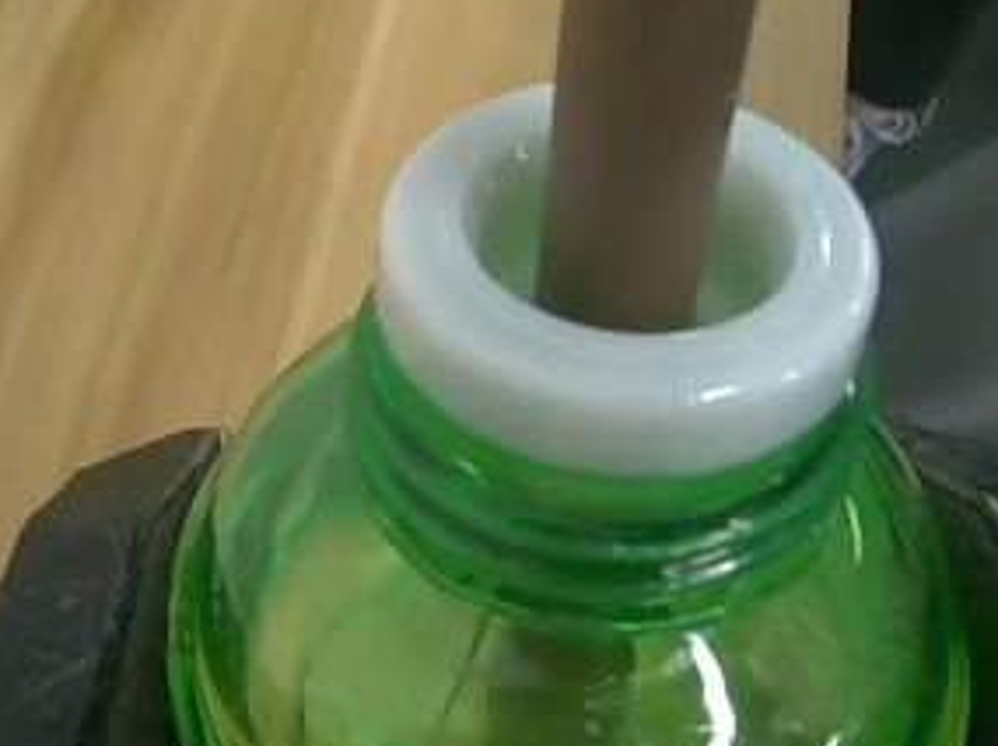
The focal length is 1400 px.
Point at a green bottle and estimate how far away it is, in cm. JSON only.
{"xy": [569, 667], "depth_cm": 6.6}
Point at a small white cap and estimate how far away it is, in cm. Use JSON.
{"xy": [569, 394], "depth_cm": 5.8}
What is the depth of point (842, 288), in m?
0.06
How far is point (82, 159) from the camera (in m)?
0.26
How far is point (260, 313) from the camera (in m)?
0.25
